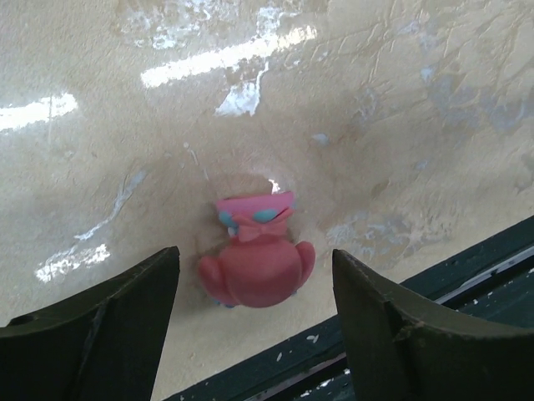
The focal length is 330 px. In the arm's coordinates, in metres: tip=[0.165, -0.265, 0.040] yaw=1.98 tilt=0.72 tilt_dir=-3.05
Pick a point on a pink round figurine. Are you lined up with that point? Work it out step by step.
Pink round figurine: at (259, 266)
Where the gripper would land if lowered vertically: (252, 254)
Gap right in the picture ≈ 0.002 m
Gap up in the picture ≈ -0.005 m
Picture right, in the arm's axes = (cos(yaw), sin(yaw)) = (cos(1.98), sin(1.98)) = (-0.398, 0.917)
Picture up, in the arm's axes = (-sin(yaw), cos(yaw)) = (-0.917, -0.398)
Move = gap right × picture right + gap up × picture up = 0.002 × (-0.398, 0.917) + (-0.005) × (-0.917, -0.398) = (0.004, 0.004) m
Target = tip + move = (0.165, -0.265) + (0.004, 0.004) = (0.169, -0.261) m
Length of the move = √(0.004² + 0.004²) = 0.006 m
Lined up (within 0.02 m)? 0.006 < 0.02, so yes
